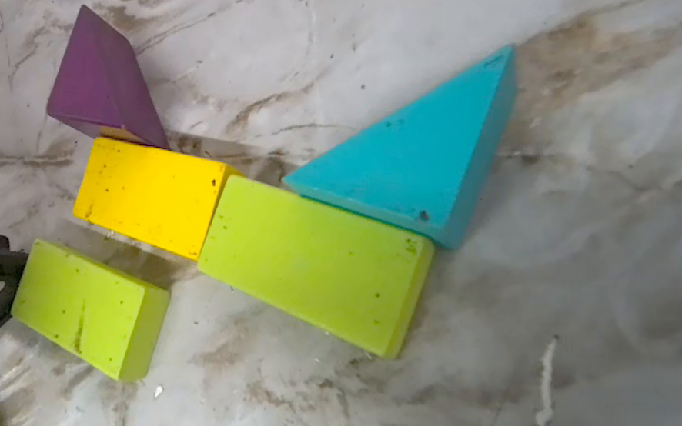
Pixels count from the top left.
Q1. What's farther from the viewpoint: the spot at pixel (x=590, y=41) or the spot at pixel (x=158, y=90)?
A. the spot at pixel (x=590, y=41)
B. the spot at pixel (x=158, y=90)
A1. B

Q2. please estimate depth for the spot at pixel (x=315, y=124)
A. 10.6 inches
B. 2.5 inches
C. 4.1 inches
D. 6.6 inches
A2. D

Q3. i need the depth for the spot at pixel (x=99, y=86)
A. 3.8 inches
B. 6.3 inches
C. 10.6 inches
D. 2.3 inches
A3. B

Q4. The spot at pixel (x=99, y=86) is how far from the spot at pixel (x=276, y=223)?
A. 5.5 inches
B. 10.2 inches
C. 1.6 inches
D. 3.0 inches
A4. D

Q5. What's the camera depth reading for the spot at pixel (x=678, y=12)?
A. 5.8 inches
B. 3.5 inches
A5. A

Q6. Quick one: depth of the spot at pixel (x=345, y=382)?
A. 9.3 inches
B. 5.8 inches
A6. B

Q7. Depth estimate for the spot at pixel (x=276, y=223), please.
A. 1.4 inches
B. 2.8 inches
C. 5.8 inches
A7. C

